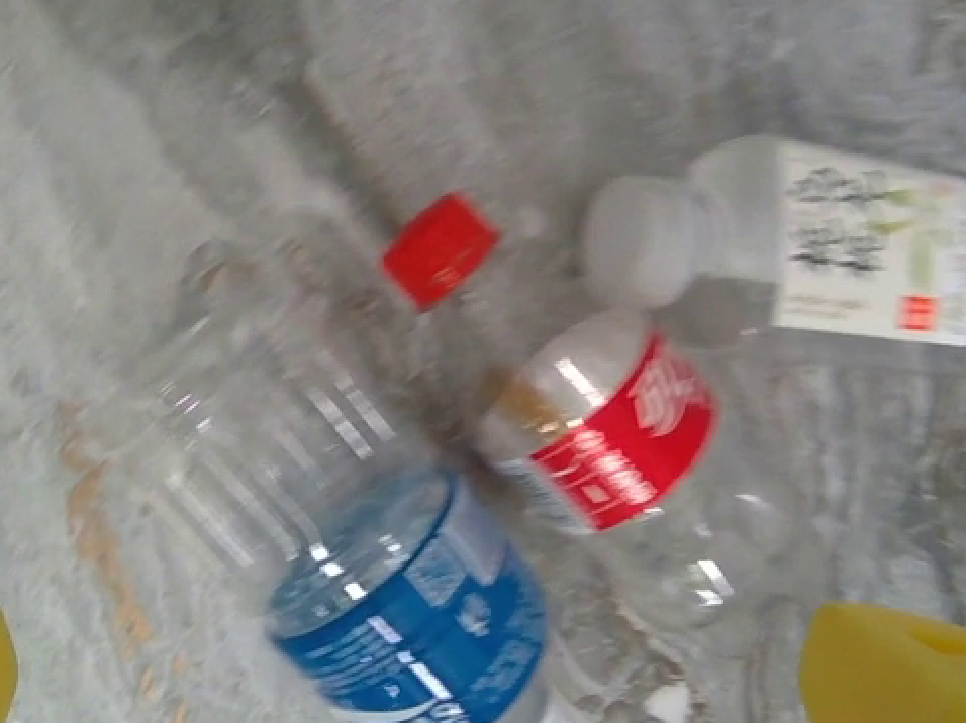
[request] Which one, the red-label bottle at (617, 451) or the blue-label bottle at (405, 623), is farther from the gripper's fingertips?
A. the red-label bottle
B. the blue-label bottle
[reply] A
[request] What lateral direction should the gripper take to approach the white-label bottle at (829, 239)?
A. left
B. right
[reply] B
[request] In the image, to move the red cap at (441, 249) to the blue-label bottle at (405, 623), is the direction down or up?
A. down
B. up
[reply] A
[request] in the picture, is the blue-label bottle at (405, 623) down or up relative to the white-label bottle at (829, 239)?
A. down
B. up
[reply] A
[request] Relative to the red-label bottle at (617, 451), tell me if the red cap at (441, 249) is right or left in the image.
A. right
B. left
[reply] B
